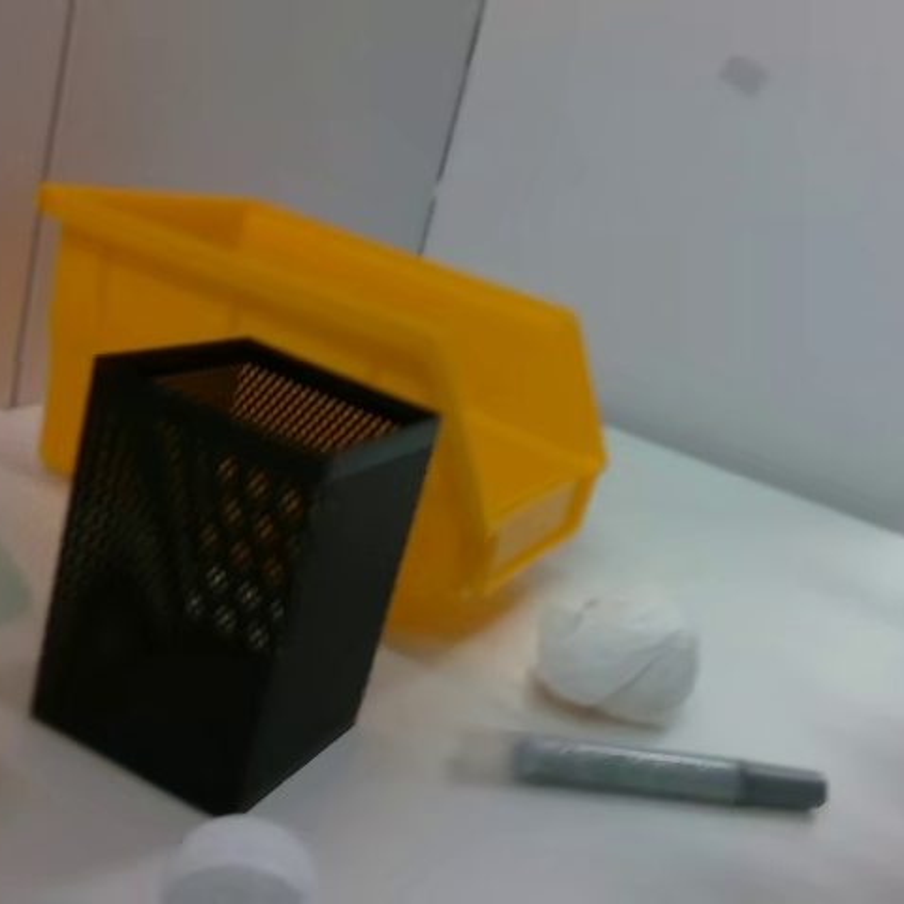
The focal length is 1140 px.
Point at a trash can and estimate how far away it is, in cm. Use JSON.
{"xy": [336, 321], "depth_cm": 41.2}
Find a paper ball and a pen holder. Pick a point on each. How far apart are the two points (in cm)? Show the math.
Paper ball: pixel (620, 652), depth ≈ 40.0 cm
Pen holder: pixel (223, 567), depth ≈ 29.4 cm
Offset in the image plane ≈ 12.2 cm
Depth offset = 40.0 − 29.4 = 10.6 cm
Total distance = √(offset in the image plane² + depth offset²) = √(12.2² + 10.6²) = 16.2 cm
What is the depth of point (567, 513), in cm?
50.5
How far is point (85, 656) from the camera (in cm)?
31.4
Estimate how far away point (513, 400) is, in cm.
52.8
